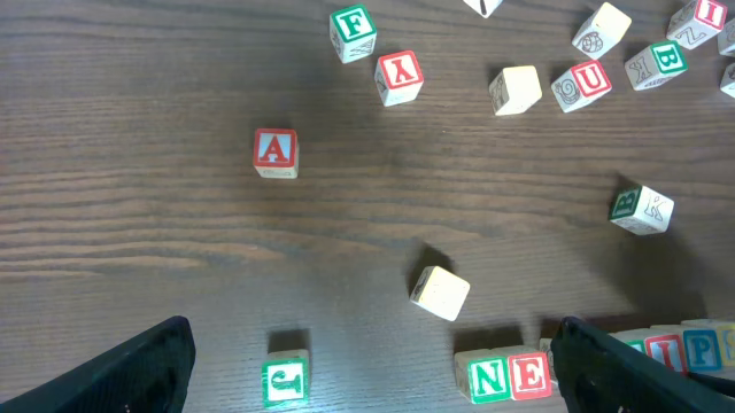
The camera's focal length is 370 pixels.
Looking through the camera, point (x=157, y=246) is about 0.283 meters away.
Looking through the camera, point (x=312, y=51) is about 0.329 meters away.
The tabletop at (x=139, y=252) is at a depth of 0.281 meters.
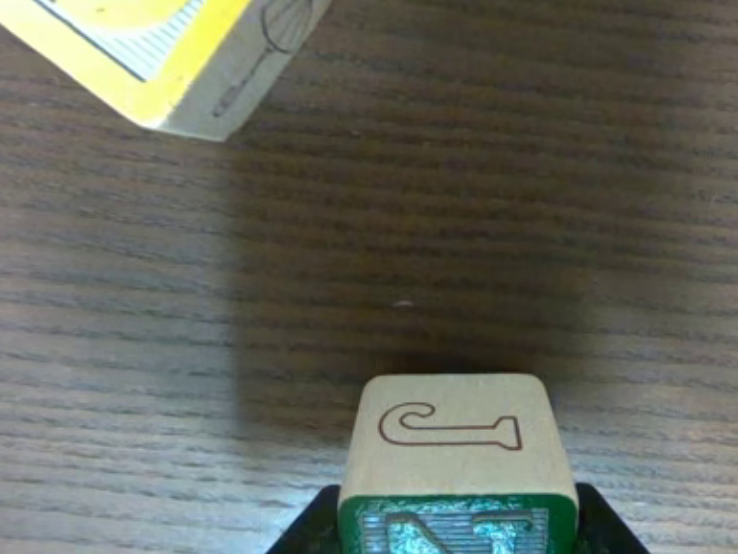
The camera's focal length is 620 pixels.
Looking through the camera, the yellow block at (x=144, y=35) is about 0.072 meters away.
Looking through the camera, point (x=135, y=104) is about 0.073 meters away.
Point (x=721, y=280) is at a depth of 0.101 meters.
